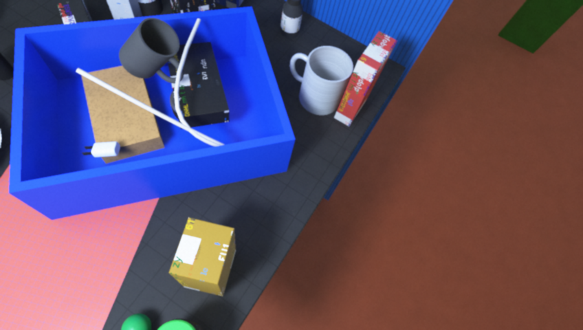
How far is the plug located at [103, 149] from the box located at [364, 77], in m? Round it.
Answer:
Roughly 0.4 meters.
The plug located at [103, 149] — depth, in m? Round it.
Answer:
Roughly 0.6 meters.
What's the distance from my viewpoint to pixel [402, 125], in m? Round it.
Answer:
Roughly 1.8 meters.
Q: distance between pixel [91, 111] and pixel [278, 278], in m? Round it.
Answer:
Roughly 1.0 meters.
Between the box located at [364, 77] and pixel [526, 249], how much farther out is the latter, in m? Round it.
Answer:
Roughly 1.0 meters.
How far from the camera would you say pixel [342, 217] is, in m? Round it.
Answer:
Roughly 1.6 meters.
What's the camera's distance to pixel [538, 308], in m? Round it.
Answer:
Roughly 1.5 meters.
